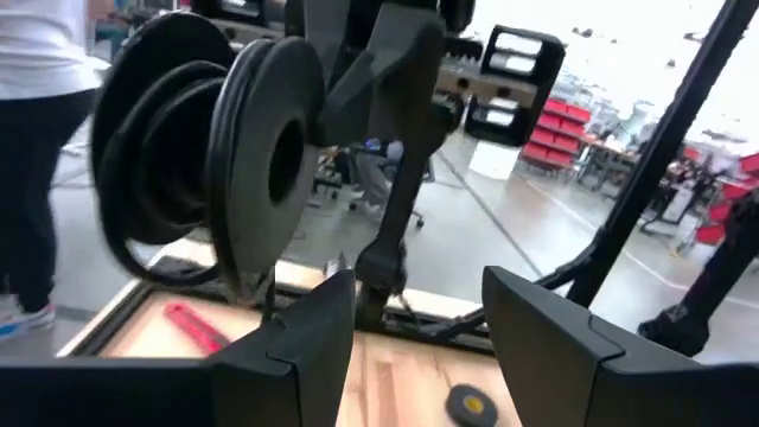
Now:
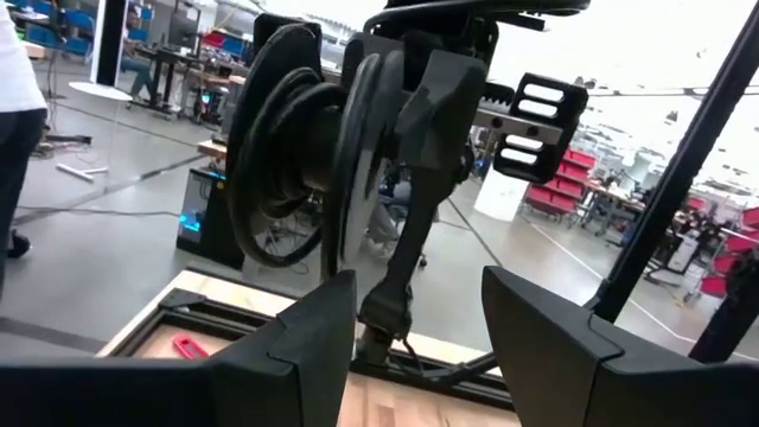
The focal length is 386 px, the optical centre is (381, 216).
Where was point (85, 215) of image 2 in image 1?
[77, 189]
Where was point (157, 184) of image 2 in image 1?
hidden
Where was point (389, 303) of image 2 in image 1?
[383, 259]
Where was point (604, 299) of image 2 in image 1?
[600, 247]
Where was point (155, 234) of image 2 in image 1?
hidden
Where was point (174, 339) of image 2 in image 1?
[167, 306]
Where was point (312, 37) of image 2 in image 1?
moved
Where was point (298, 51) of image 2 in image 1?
moved
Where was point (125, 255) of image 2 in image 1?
hidden
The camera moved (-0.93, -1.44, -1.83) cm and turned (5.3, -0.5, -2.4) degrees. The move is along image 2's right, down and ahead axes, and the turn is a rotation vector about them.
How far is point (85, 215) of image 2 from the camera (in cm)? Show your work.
In image 1: (77, 189)
Lens distortion: small
With the camera's turn undone = (77, 189) rotated by (-5.3, 0.5, 2.4) degrees = (84, 212)
Disparity in y = 212 - 215 = -3 px, too small to triangulate
Estimated depth ~ 243.8 cm
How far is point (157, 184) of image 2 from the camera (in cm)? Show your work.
In image 1: hidden, so can't triangulate
Estimated depth ~ 323.7 cm
